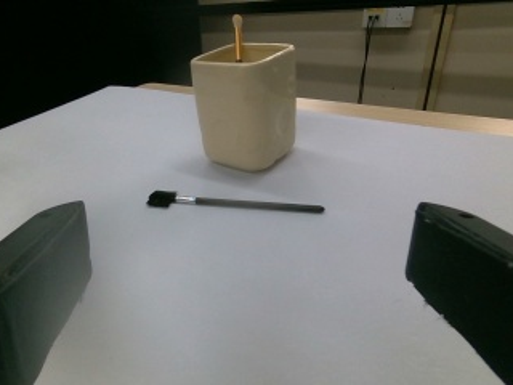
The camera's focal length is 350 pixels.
Answer true or false: the cup at (246,92) is to the left of the brush at (161,198).
false

Which half of the picture would contain the brush at (161,198), right or left, after a flip that keeps the left and right edges where they are?
left

